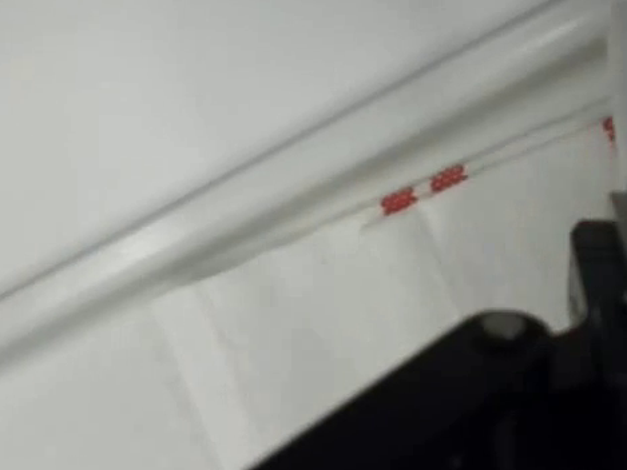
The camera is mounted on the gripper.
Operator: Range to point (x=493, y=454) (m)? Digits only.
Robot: 0.118
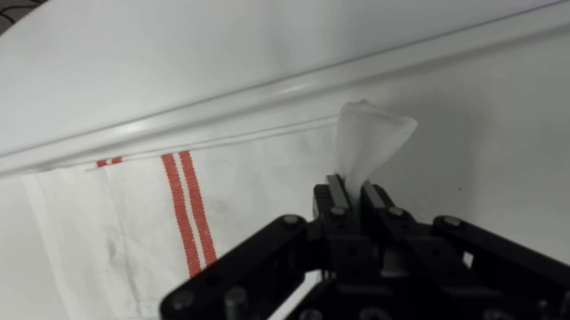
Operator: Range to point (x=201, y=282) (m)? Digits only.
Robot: 0.090
